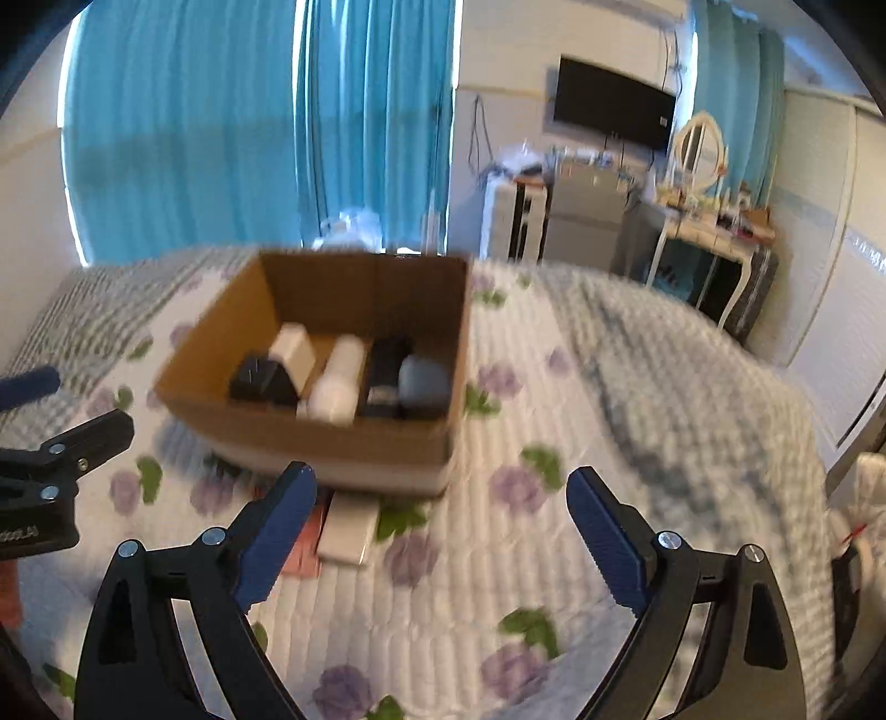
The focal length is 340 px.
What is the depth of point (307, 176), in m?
1.794
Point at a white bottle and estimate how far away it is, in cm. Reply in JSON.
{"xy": [338, 384], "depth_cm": 28.4}
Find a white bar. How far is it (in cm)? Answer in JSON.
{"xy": [348, 528], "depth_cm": 23.6}
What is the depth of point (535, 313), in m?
0.414
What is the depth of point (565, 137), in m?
1.520
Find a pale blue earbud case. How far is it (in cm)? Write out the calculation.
Position in the image: (423, 381)
Endpoints: (423, 415), (425, 356)
Span in the image = √((425 - 423)² + (415 - 356)²) = 59 px
True span ≈ 5.6 cm
Distance from the camera = focal length × true span / span in the image = 340 × 5.6 / 59 = 32.3 cm
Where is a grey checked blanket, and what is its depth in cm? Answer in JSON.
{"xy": [691, 387], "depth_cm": 29.9}
